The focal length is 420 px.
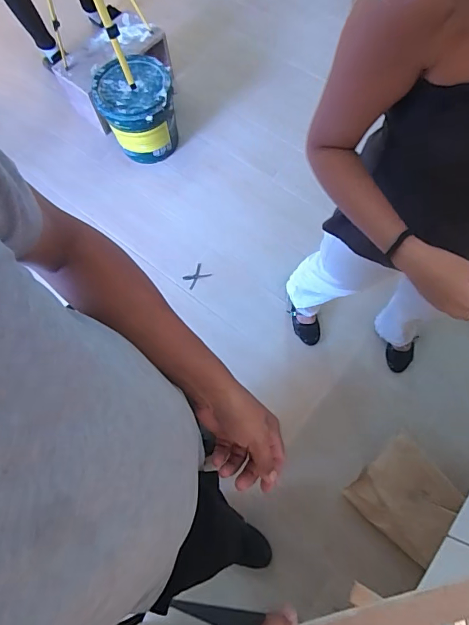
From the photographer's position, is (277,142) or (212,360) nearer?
(212,360)

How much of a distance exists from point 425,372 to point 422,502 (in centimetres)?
39.5

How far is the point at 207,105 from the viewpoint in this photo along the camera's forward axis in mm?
1888

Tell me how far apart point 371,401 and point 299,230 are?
0.695 meters

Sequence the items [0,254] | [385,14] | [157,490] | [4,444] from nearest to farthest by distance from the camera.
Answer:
[4,444], [0,254], [157,490], [385,14]

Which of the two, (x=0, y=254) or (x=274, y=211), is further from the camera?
(x=274, y=211)

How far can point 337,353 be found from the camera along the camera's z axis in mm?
1462

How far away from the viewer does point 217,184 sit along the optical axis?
1.768m

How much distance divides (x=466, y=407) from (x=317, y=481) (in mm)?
522

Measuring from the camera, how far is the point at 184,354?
0.489 metres

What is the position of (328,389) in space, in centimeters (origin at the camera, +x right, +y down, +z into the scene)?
(31.9, 24.9, 142.9)

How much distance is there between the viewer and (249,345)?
1530 millimetres

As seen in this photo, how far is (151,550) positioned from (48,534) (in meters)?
0.123

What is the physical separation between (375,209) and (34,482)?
1.519ft

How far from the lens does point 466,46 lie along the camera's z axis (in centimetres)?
37.2

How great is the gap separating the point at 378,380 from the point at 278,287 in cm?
47.5

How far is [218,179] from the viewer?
1.768 meters

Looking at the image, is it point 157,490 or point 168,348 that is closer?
point 157,490

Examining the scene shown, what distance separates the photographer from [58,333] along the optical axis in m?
0.279

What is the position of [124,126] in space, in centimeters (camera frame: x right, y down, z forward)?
(-41.9, -72.0, 154.1)

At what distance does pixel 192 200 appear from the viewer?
179.8cm

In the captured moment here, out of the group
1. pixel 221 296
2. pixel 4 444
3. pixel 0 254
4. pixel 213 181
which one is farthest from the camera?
pixel 213 181

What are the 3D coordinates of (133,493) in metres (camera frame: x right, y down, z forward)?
(-0.074, 0.131, 0.320)
